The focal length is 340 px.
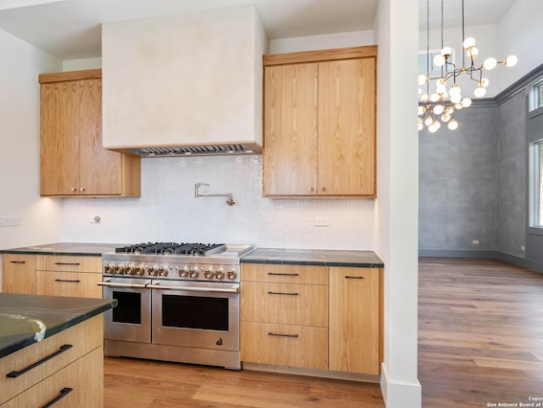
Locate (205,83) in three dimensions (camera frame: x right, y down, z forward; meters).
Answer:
(-0.55, -1.00, 2.78)

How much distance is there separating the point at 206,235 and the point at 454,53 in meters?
7.23

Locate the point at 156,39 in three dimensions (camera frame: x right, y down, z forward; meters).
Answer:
(-0.99, -1.41, 2.85)

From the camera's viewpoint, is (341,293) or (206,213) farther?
(206,213)

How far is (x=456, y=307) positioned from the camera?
436cm

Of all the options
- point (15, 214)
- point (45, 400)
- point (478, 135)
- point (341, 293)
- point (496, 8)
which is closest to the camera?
point (45, 400)

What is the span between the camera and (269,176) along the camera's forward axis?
293 cm

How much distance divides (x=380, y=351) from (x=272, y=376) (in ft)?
2.73

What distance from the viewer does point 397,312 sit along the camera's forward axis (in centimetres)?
215

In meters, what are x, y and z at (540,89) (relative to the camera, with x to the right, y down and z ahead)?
(5.10, -2.17, 6.50)

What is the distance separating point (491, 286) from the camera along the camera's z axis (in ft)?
17.8

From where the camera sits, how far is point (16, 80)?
314 cm

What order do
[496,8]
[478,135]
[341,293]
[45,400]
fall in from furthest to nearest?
[478,135]
[496,8]
[341,293]
[45,400]

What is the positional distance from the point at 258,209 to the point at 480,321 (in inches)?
113

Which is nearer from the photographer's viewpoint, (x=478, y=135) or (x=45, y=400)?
(x=45, y=400)

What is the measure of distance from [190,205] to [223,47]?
1.50m

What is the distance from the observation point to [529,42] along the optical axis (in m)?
6.53

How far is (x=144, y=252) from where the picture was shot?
110 inches

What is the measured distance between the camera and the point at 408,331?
2139mm

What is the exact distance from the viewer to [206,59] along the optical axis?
278cm

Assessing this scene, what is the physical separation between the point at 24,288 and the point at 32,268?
209 mm

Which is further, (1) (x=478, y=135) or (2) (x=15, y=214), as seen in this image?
(1) (x=478, y=135)

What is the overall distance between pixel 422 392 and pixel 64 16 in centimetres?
413
